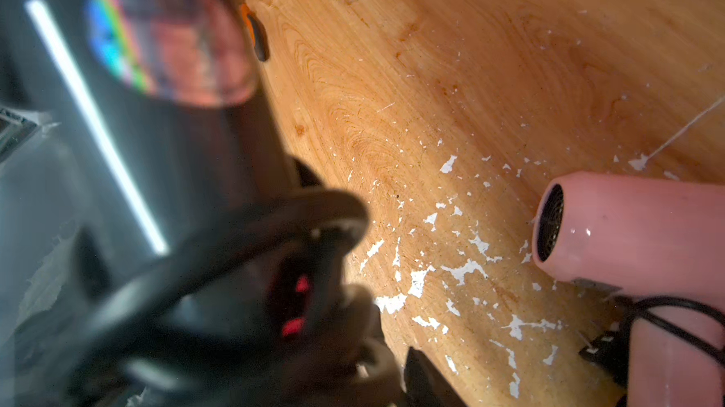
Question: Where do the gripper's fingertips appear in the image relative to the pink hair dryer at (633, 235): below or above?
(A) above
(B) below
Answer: (B)

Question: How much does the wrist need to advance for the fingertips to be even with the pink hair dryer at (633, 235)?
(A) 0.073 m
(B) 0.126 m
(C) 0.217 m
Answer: (A)

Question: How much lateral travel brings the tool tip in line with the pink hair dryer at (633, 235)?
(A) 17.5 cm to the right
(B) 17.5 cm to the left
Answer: (A)

